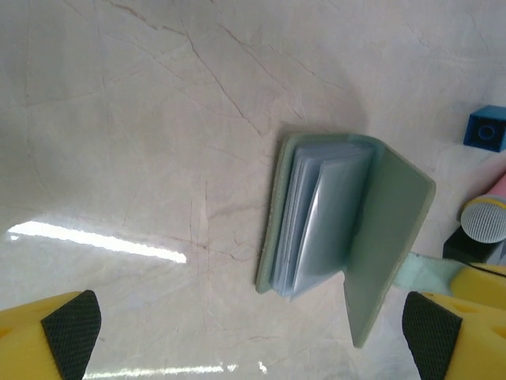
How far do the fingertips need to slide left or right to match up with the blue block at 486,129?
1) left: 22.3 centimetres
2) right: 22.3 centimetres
2) right: 22.3 centimetres
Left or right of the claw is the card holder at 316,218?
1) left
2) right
2) right
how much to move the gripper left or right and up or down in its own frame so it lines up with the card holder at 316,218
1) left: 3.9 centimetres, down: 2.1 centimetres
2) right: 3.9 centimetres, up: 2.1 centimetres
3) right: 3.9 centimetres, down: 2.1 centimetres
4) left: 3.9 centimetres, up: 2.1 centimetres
3) right: 3.9 centimetres, down: 2.1 centimetres
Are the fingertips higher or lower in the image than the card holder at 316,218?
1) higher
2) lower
2) lower
